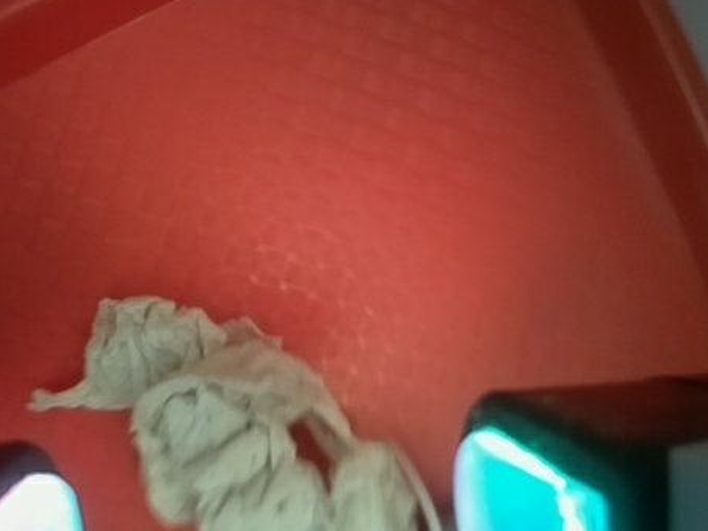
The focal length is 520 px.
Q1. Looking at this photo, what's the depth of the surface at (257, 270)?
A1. around 13.4 cm

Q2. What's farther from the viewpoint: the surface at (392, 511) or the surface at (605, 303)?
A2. the surface at (605, 303)

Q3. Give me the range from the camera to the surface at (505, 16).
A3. around 15.8 cm

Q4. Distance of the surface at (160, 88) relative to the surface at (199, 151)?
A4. around 1.9 cm

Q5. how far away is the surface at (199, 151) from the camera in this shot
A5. around 13.0 cm

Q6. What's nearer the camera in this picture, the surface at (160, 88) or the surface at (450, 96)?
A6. the surface at (160, 88)

